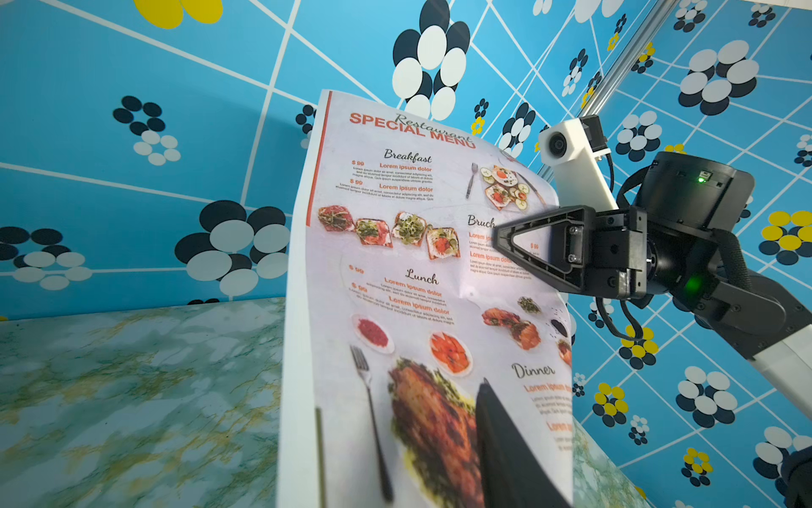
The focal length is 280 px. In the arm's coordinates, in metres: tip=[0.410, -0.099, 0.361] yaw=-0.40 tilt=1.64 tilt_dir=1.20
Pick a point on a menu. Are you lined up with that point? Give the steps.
Menu: at (432, 320)
Spot straight below the gripper: (396, 432)
Error right in the picture: about 0.016 m
Error up in the picture: about 0.067 m
Picture right, in the arm's axes = (cos(yaw), sin(yaw)) = (cos(-0.40), sin(-0.40)) = (0.921, -0.389)
Picture up, in the arm's axes = (-sin(yaw), cos(yaw)) = (0.389, 0.921)
Move = error right * picture right + error up * picture up = 0.016 * (0.921, -0.389) + 0.067 * (0.389, 0.921) = (0.041, 0.055) m
New position = tip + move = (0.410, -0.099) + (0.041, 0.055) = (0.451, -0.044) m
Distance to move = sqrt(0.041^2 + 0.055^2) = 0.069 m
Lined up (within 0.02 m)? 0.069 >= 0.02, so no
